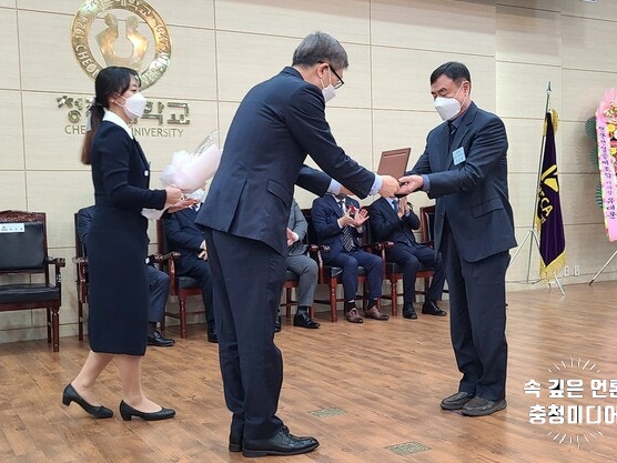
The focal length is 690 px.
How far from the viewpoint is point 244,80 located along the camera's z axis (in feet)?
20.0

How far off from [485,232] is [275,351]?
1.06 meters

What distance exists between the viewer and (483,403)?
2.97 m

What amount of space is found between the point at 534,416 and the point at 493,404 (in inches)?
6.9

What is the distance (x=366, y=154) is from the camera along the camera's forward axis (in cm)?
667

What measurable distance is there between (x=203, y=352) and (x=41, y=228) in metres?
1.57

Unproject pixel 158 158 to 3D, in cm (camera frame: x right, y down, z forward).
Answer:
(-126, -61, 574)

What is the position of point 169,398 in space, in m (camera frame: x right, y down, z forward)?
(-0.69, 0.83, 3.40)

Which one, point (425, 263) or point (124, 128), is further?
point (425, 263)

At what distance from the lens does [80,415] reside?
3110 mm

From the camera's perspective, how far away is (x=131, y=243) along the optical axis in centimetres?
283

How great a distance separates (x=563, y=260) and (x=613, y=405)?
4.53 meters

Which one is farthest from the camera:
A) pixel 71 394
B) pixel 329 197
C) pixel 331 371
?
pixel 329 197

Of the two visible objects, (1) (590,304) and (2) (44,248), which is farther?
(1) (590,304)

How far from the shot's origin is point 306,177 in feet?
9.17

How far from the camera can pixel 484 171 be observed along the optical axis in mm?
2865

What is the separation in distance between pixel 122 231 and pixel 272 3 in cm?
399

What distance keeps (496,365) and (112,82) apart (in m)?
2.02

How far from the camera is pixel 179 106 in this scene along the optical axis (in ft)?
19.1

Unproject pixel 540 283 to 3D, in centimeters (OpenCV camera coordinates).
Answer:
(258, 58, 764)

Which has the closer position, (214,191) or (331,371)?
(214,191)

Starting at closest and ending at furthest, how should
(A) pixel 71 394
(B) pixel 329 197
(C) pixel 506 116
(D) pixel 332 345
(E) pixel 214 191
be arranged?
(E) pixel 214 191 → (A) pixel 71 394 → (D) pixel 332 345 → (B) pixel 329 197 → (C) pixel 506 116

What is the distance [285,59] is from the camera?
6288mm
